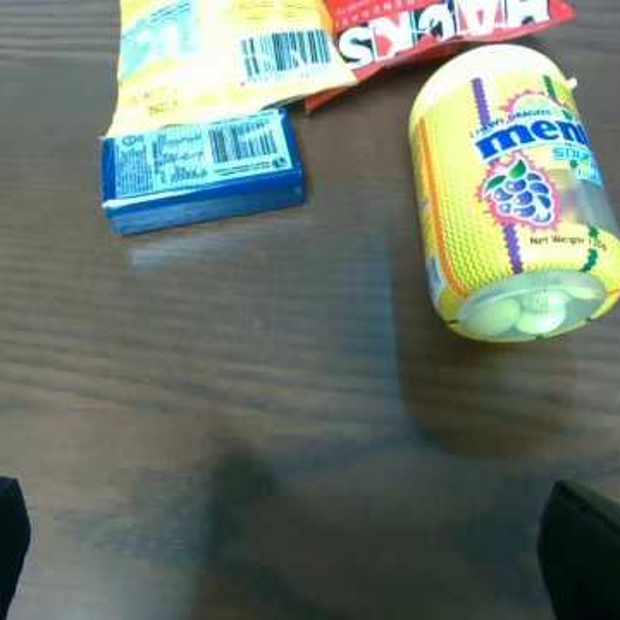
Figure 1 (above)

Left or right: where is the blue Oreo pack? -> left
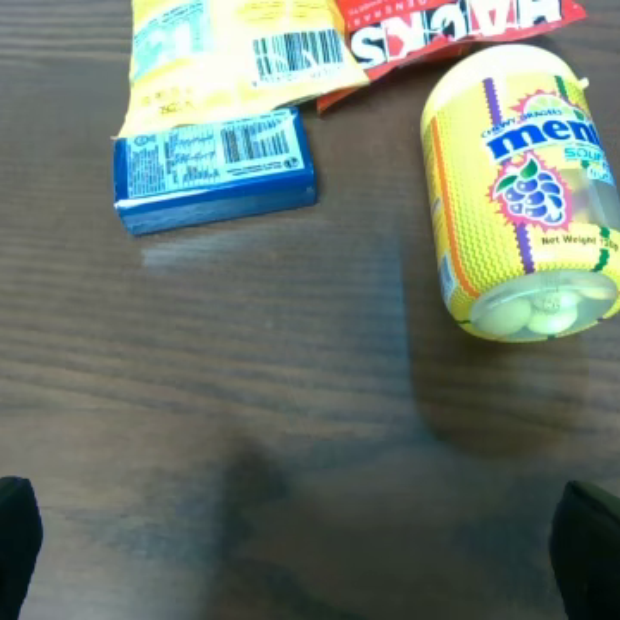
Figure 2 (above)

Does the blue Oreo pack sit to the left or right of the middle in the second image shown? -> left
